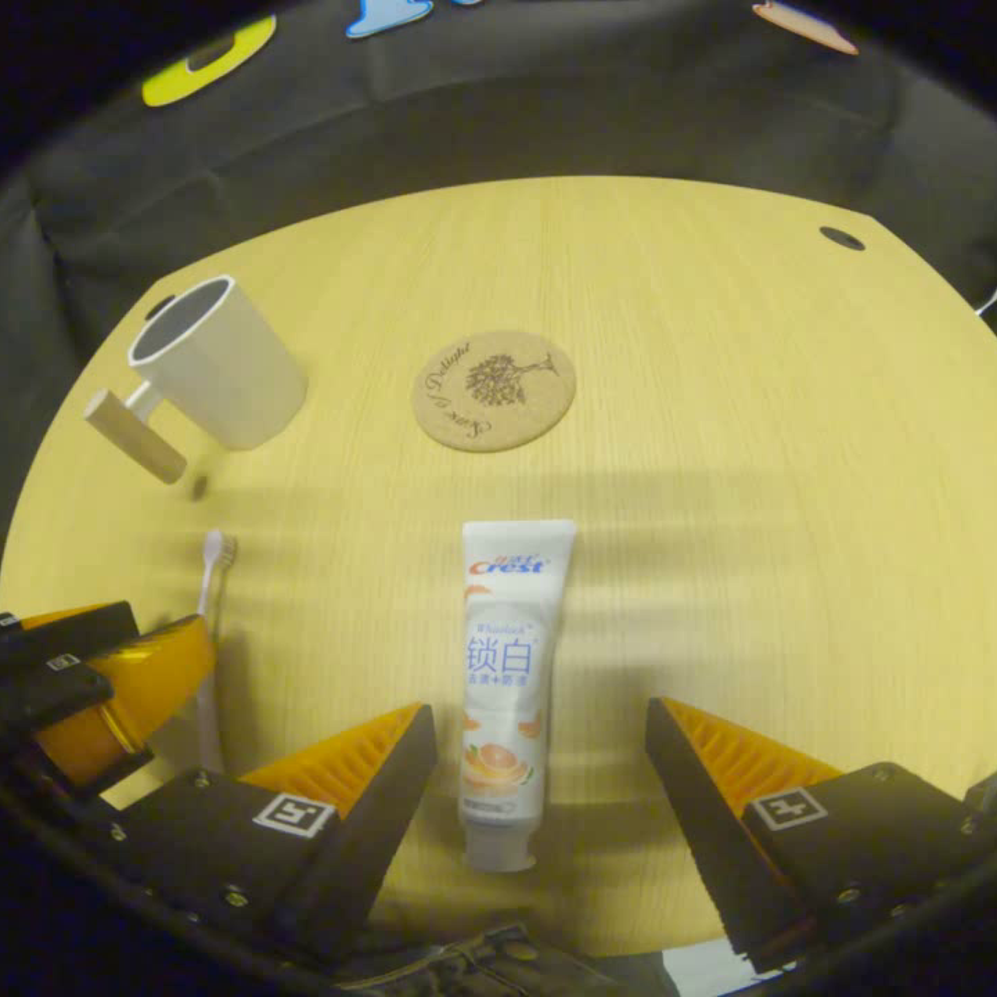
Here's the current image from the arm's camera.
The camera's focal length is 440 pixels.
Would the cup @ (211, 357) survive a crop that discards the left half of the image?
1) yes
2) no
Answer:
2
Cropping away the half of the image with the cup @ (211, 357), which half would be kept, right or left?
1) right
2) left
Answer:
1
